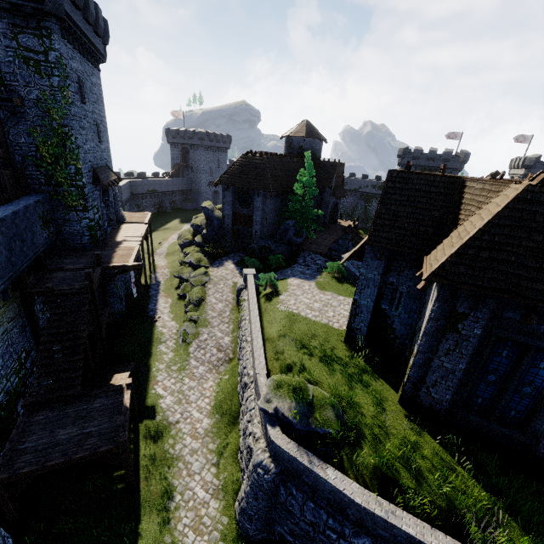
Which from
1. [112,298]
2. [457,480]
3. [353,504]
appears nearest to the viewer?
[353,504]

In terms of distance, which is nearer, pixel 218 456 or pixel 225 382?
pixel 218 456

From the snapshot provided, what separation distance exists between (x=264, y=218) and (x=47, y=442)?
23611 millimetres

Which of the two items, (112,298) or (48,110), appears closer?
(48,110)

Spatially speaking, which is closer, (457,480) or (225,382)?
(457,480)

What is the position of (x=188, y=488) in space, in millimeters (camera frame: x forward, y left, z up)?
(12195, 3754, -9699)

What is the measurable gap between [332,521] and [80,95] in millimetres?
27329

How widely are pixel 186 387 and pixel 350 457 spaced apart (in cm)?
1102

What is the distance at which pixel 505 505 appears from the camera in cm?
841

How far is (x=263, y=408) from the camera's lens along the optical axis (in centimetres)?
1051

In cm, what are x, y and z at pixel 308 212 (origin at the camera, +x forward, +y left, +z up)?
(2892, -393, 628)

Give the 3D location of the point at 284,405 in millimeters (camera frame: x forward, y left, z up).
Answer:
(10414, -472, -5093)

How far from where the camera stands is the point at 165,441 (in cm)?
1391

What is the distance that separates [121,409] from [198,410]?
4.80 metres

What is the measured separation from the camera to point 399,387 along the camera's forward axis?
1208cm

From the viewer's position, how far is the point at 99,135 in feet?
74.3

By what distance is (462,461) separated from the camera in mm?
9516

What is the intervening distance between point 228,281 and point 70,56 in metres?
19.4

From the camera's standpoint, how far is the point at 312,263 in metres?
26.4

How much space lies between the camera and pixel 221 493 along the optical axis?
39.3 ft

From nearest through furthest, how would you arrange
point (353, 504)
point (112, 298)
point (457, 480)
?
point (353, 504), point (457, 480), point (112, 298)

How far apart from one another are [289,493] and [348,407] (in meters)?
3.74

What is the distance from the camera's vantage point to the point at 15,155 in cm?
1727
